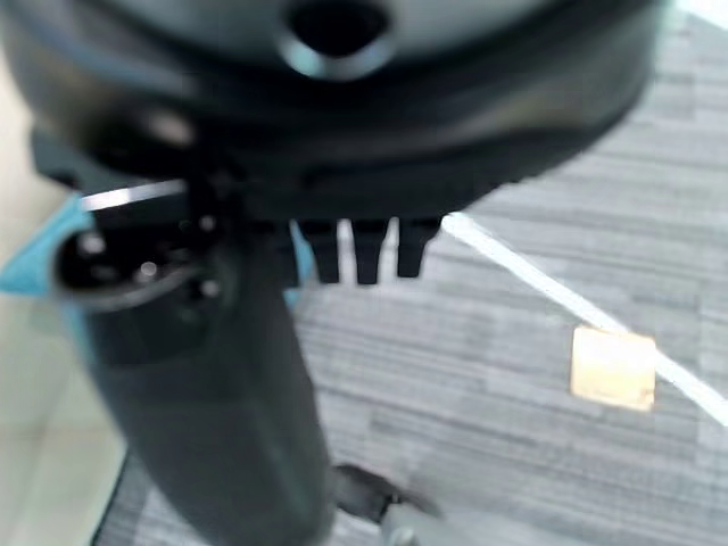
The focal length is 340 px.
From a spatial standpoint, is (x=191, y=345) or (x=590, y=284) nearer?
(x=191, y=345)

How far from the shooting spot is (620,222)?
26.31 inches

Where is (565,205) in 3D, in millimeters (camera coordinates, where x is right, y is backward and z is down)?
(407, -690, -159)

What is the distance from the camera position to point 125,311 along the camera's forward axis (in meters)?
0.067

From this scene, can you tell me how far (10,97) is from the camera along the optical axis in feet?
1.118

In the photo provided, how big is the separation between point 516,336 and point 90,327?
2.161ft

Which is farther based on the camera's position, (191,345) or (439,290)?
(439,290)

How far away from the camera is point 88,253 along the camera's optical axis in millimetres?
77

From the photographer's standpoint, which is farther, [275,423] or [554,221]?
[554,221]

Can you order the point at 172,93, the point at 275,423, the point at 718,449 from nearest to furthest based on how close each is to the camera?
the point at 172,93, the point at 275,423, the point at 718,449

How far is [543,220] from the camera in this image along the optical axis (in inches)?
27.01

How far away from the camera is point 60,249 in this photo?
0.076 m

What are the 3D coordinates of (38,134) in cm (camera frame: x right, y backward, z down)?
(-5.9, -6.2, -2.7)

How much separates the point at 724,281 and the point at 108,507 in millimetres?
1189

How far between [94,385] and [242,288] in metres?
0.041

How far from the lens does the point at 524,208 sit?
0.697 metres

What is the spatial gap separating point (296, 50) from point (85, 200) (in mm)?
51

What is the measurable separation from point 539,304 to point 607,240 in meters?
0.188

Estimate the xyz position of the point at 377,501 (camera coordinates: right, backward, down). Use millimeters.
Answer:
(23, -560, 353)

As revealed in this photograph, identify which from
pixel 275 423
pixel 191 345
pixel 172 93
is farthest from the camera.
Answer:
pixel 275 423

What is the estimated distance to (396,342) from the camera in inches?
25.52

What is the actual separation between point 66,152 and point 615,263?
79.0cm

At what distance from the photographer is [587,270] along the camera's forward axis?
65.0 centimetres
